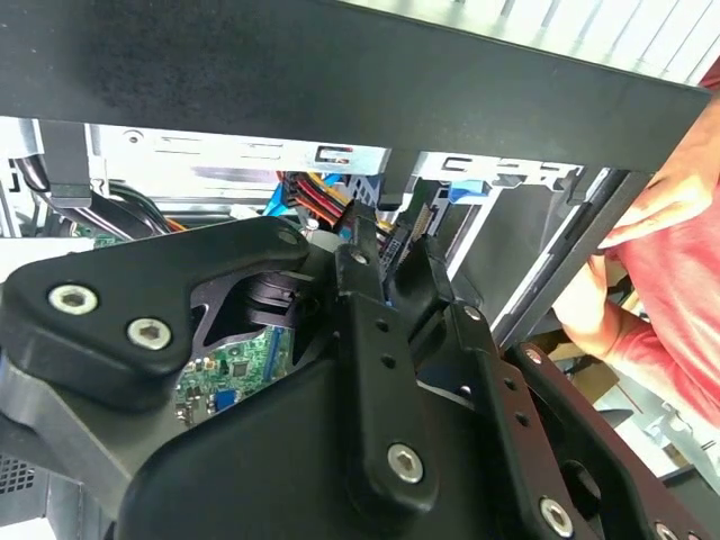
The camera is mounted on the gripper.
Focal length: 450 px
> Compute the depth of the surface at [108, 298] in camera coordinates. Tell me briefly.
About 74 mm from the camera.
> Between the surface at [702, 127] and the surface at [597, 378], which is at greater depth? Tell me briefly.
the surface at [597, 378]
> What's the range from the camera to the surface at [531, 248]? Answer in a sentence.
The depth is 238 mm.
> For this image, determine the depth of the surface at [194, 386]. Tell me briefly.
Maybe 447 mm.
> How far does the camera sit from the surface at [331, 474]? Tell me briefly.
About 68 mm from the camera.
> Distance of the surface at [372, 432] from camera < 40 mm? Reply YES or NO.
NO
> Judging from the image, how far is the surface at [331, 474] from the surface at [702, 127]? Tell me briefly.
Close to 537 mm.
